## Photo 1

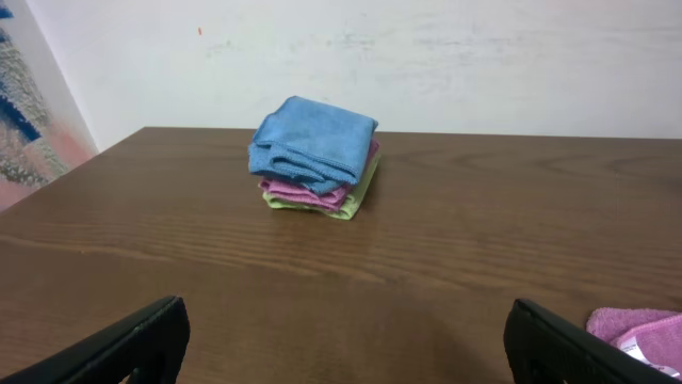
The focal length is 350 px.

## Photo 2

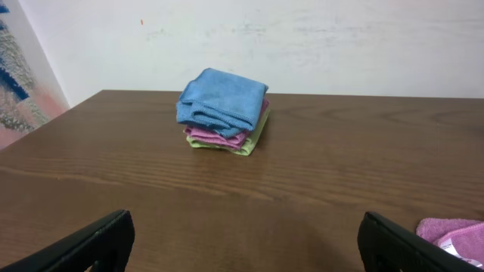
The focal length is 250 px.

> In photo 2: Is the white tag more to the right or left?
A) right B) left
A) right
